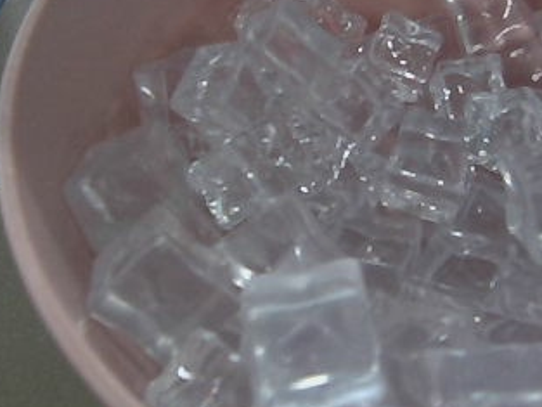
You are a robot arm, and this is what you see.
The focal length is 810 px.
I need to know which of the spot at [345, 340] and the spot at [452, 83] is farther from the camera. the spot at [452, 83]
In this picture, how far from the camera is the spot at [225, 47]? ~21.3 cm
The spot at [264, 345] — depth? ~16.7 cm
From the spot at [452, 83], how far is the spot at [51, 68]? ~10.6 cm
